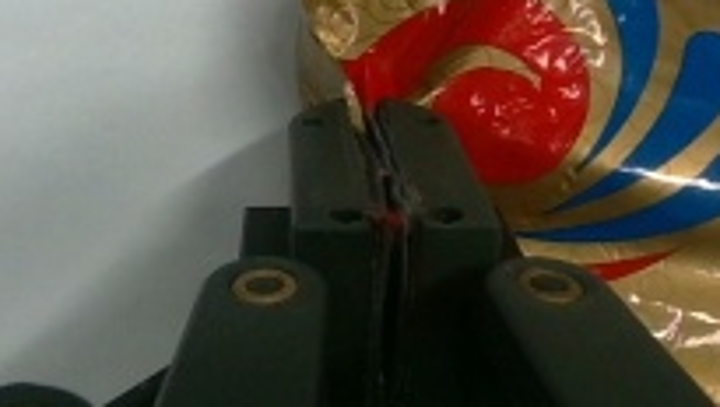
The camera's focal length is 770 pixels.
Operator: Camera-to-point <244, 8> range?
Robot: About 12.6 centimeters
Operator: How do point <205, 254> and point <511, 152> compare, which is closer to the camera?
Robot: Point <511, 152>
Operator: Say how far point <205, 254> is from point <244, 8>.
Robot: About 4.3 centimeters
Operator: Looking at this photo, what's the depth of point <159, 145>?
Robot: About 11.4 centimeters
Operator: Straight-line distance, point <159, 145> to point <216, 40>?
Robot: About 2.1 centimeters
Operator: How far off is point <338, 61> from whoever took this picture?
Robot: About 9.2 centimeters
